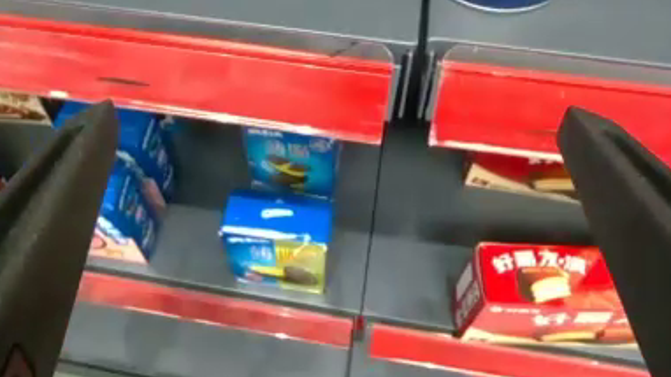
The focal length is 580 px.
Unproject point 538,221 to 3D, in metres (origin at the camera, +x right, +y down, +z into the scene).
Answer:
(0.222, 0.035, 0.646)

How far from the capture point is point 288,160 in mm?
552

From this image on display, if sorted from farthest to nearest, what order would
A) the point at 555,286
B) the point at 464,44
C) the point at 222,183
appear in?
the point at 222,183 → the point at 555,286 → the point at 464,44

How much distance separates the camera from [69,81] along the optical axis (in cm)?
27.5

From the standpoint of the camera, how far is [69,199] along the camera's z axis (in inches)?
3.72

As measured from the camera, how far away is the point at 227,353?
0.933m

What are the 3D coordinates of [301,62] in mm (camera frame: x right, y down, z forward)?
(-16, -58, 257)

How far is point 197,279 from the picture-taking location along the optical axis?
0.619 metres

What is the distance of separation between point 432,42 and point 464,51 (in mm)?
14

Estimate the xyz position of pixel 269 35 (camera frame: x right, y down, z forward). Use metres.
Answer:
(-0.030, -0.071, 0.257)

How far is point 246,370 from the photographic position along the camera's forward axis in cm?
91.6

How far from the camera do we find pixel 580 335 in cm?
56.3

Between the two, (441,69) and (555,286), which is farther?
(555,286)

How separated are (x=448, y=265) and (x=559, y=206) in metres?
0.147

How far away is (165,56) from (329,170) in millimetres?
309

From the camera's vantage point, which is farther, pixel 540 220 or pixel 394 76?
pixel 540 220

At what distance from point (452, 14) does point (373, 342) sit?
0.439 meters

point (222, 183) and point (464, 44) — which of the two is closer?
point (464, 44)

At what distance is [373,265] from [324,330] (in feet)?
0.288

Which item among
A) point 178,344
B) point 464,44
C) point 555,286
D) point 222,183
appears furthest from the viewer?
point 178,344

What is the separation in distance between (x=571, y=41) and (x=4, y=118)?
0.657m

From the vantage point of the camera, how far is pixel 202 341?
93.5 cm

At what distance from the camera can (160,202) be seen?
2.077 feet
